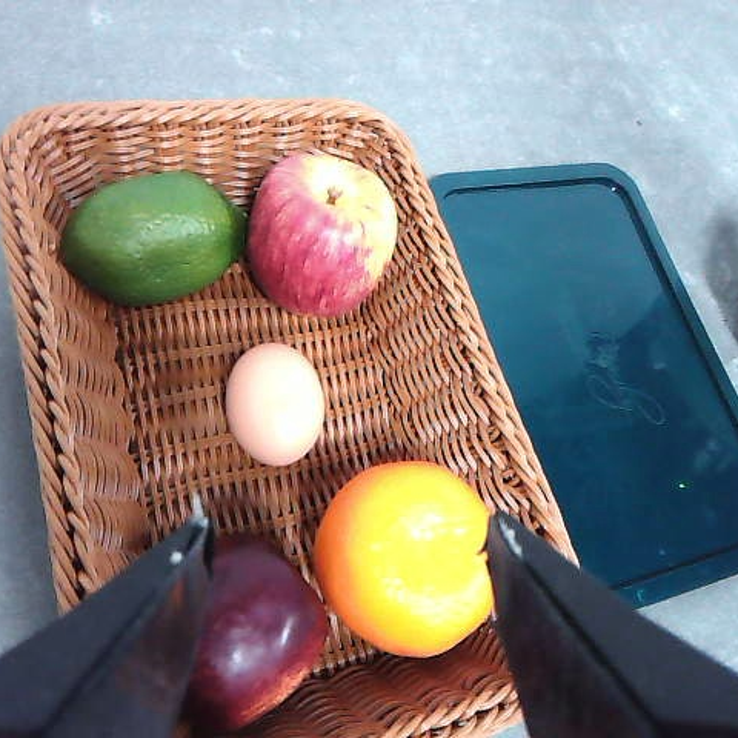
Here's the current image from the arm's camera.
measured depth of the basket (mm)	271
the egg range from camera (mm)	304
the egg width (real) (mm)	44
